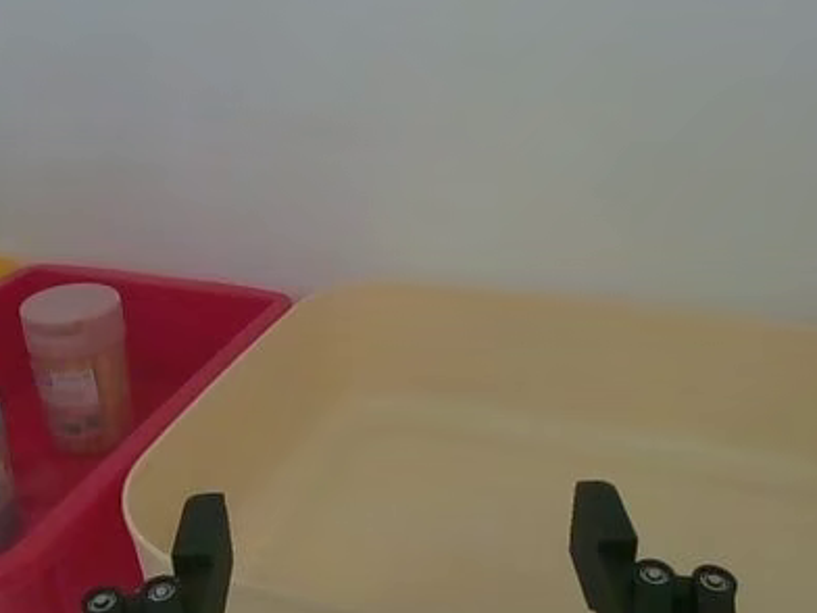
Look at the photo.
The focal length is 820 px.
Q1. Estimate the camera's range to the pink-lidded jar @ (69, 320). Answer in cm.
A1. 39.9

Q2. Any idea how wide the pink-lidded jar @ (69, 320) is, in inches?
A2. 1.8

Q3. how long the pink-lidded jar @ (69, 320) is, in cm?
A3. 8.7

